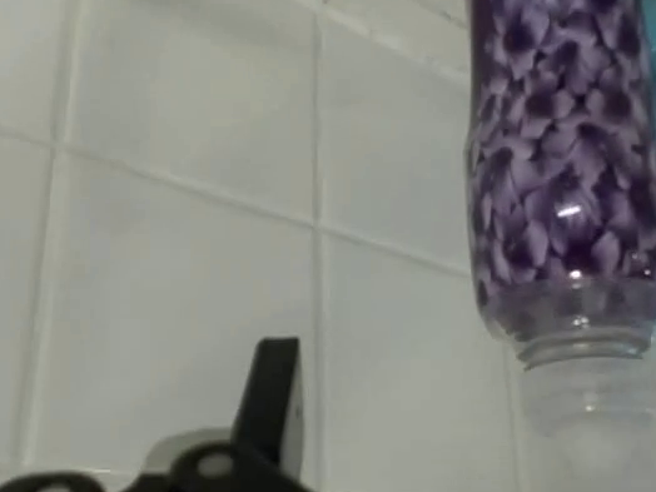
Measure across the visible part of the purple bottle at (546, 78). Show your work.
Actual size ~ 3.9 cm
Edge pixels: (473, 85), (651, 69)
Apparent size = sqrt((651 - 473)**2 + (85 - 69)**2) = 179 px
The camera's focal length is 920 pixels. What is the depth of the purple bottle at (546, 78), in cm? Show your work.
Depth = focal length * actual size / apparent size = 920 * 3.9 / 179 = 20.0 cm
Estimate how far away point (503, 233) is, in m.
0.193
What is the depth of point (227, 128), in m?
0.366
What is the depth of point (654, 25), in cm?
38.6
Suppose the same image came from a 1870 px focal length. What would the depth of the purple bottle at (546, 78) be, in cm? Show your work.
Depth = focal length * actual size / apparent size = 1870 * 3.9 / 179 = 40.7 cm
